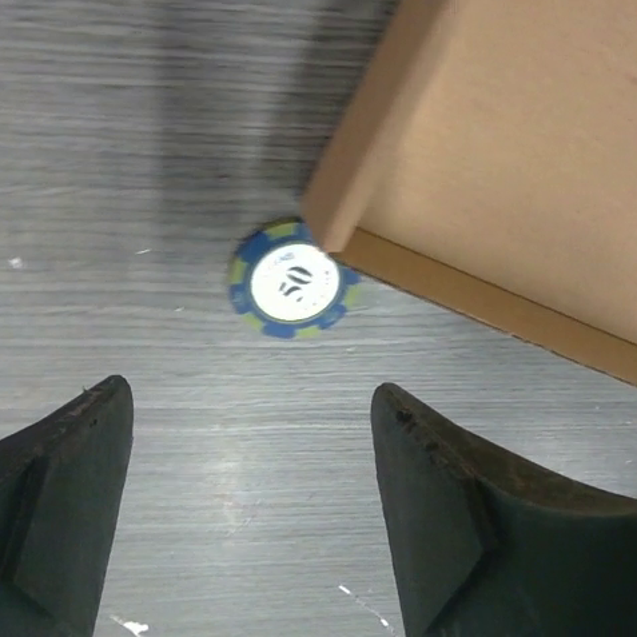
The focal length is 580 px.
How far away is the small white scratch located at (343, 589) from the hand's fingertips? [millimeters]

I'd put it at 164 millimeters.

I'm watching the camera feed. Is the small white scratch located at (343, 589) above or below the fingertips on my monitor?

The small white scratch located at (343, 589) appears below the fingertips in the image.

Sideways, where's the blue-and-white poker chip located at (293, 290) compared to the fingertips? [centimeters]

That's 1.3 centimeters right.

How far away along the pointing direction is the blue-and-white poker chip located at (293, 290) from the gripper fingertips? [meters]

Around 0.038 meters forward.

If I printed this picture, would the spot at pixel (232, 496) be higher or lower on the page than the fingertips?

The spot at pixel (232, 496) is lower in the picture.

